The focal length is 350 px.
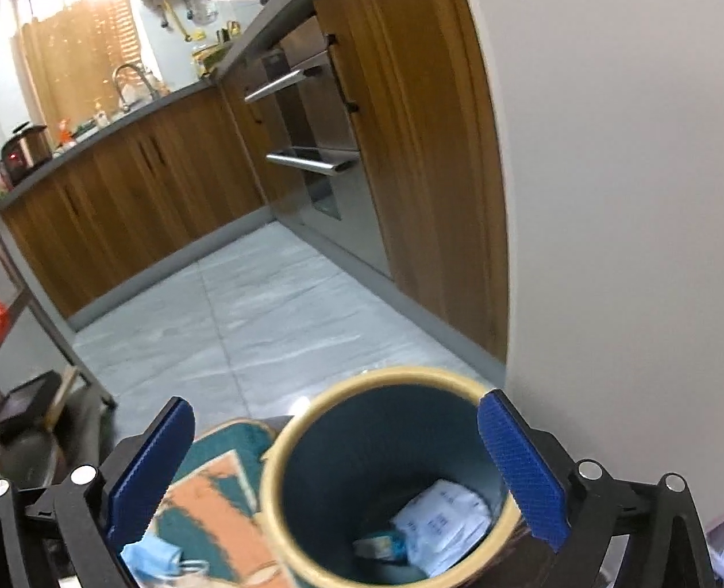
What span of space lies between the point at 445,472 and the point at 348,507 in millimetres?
142

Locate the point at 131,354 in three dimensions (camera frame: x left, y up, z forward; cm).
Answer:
(82.5, -21.5, 106.2)

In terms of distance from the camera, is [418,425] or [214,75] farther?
[214,75]

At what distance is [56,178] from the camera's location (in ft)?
3.444

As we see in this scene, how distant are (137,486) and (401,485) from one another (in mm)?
480

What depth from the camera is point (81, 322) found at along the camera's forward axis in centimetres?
135.1

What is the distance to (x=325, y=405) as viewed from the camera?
1.267 feet

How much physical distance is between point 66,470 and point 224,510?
0.500m

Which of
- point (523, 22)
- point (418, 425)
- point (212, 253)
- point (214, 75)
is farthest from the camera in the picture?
point (212, 253)

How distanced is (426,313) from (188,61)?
6.424 feet

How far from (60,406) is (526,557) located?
3.233 ft

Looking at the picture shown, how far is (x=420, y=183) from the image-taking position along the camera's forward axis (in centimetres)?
52.7

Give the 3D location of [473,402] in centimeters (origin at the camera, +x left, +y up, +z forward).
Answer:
(-11.8, -11.2, 34.5)

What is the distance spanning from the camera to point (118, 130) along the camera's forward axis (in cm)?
113.7

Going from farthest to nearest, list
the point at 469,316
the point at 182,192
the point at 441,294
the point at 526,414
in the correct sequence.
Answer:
the point at 182,192, the point at 441,294, the point at 469,316, the point at 526,414

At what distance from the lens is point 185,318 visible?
45.69 inches

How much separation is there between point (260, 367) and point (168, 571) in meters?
0.624

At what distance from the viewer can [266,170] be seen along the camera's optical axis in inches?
52.99

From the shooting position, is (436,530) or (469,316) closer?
(436,530)

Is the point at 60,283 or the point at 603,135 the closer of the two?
the point at 603,135

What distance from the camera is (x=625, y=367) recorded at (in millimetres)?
209

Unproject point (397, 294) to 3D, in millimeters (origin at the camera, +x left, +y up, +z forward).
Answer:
(-85, -1, 848)

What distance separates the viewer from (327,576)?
0.720ft
